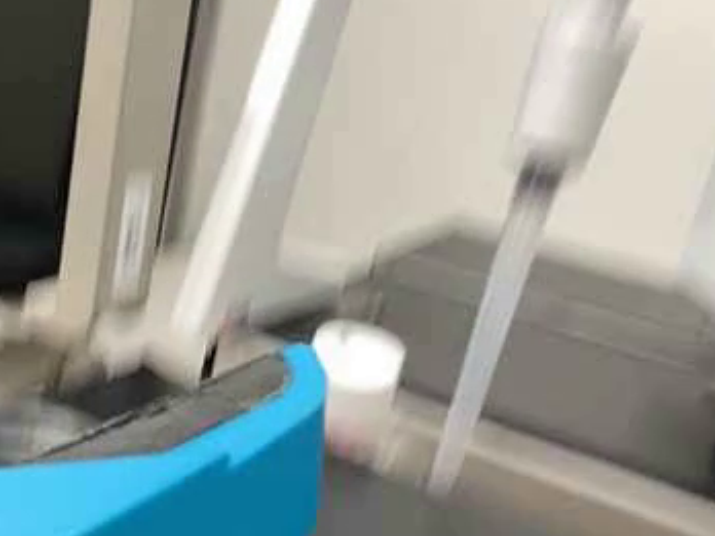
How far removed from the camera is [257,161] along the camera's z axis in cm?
42.6

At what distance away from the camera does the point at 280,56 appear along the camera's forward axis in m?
0.425

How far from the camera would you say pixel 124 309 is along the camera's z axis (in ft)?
1.399

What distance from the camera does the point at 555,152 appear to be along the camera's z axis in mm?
350

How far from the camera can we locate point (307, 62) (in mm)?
435

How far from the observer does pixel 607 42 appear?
0.339 meters

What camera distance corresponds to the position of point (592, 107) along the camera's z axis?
0.348 m
